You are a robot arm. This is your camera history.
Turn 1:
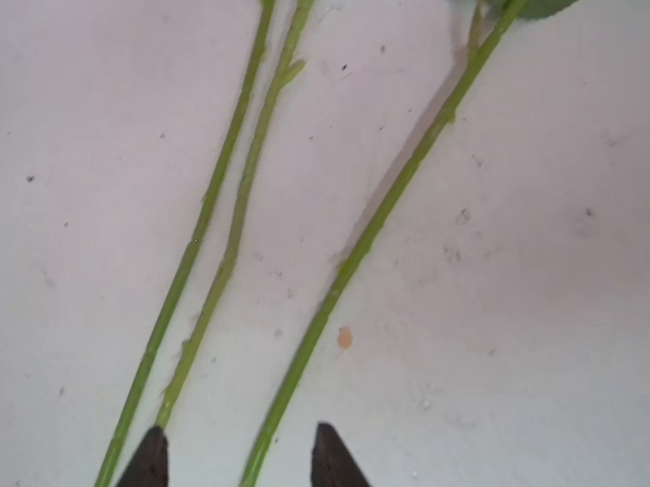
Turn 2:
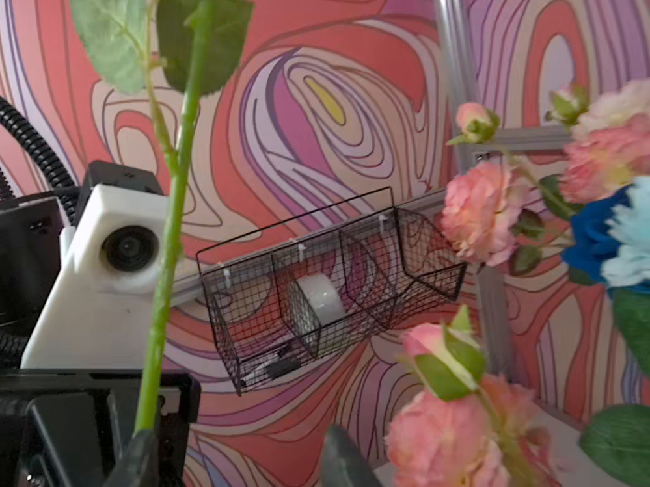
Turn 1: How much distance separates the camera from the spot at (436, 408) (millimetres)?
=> 178
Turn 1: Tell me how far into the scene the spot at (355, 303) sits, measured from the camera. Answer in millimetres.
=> 183
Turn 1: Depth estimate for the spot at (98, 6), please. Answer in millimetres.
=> 209
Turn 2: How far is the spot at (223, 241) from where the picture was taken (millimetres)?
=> 684
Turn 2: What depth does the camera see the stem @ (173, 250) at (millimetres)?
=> 129
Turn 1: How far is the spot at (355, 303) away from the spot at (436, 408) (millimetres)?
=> 44
